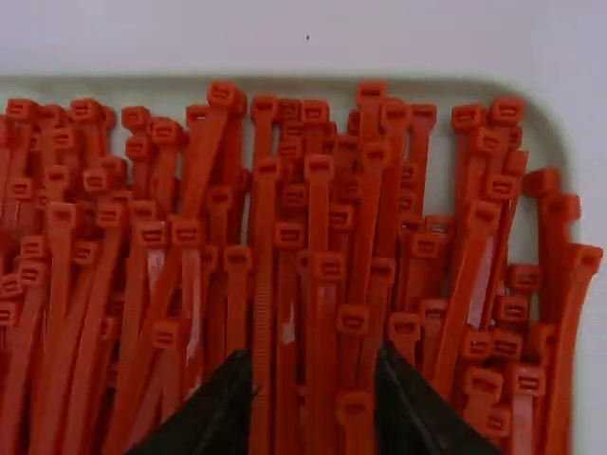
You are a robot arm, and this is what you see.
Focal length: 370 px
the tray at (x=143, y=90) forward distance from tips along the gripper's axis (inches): 3.1
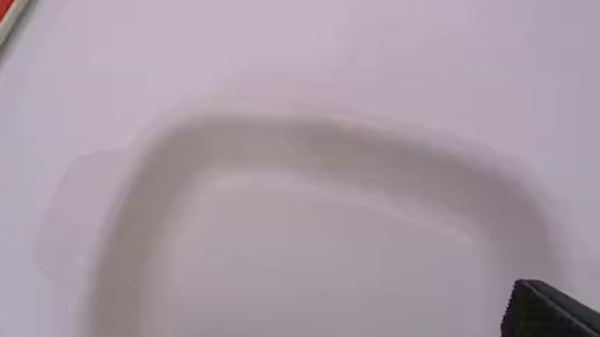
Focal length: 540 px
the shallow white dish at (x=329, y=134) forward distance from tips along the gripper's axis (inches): 6.0
